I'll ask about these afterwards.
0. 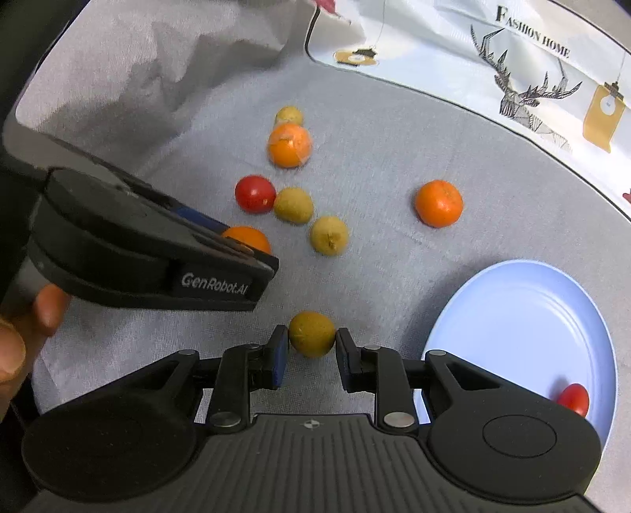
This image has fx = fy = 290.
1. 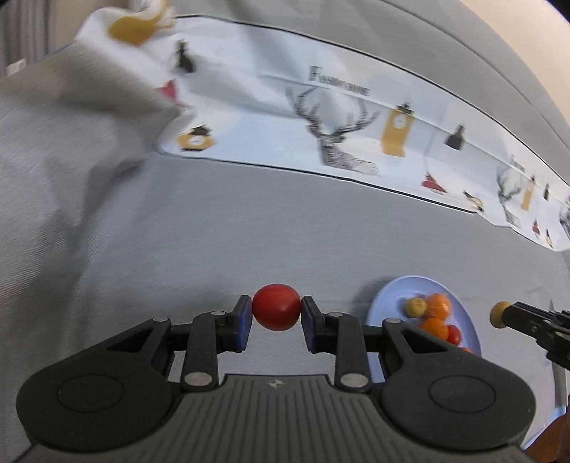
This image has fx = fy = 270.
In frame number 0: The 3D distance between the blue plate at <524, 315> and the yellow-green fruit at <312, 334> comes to 6.7 inches.
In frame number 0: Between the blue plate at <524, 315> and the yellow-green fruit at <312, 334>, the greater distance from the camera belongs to the blue plate.
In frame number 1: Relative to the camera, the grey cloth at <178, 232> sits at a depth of 11.1 inches.
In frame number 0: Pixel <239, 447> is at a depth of 1.9 inches.
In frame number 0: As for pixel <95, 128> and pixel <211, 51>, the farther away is pixel <211, 51>.
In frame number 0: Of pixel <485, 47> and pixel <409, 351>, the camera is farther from pixel <485, 47>.
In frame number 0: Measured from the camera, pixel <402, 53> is 13.8 inches away.
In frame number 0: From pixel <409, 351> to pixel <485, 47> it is 17.3 inches.
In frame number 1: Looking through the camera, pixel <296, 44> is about 14.6 inches away.
